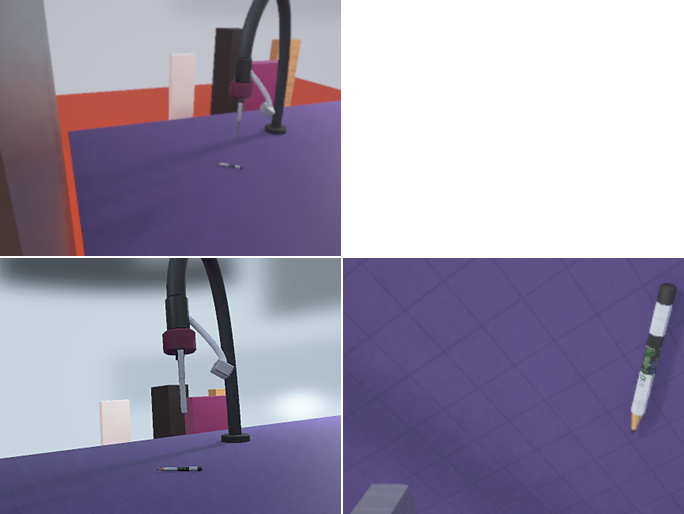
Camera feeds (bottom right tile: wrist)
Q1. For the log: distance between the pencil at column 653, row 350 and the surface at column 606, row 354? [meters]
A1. approx 0.026 m

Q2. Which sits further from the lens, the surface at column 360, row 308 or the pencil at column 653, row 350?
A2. the surface at column 360, row 308

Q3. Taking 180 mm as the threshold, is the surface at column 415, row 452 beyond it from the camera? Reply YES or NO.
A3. YES.

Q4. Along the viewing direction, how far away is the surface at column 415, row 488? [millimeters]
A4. The depth is 272 mm.

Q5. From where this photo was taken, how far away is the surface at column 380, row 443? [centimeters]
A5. It's about 25.7 cm away.

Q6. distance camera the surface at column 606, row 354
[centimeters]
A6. Estimated at 19.5 cm.

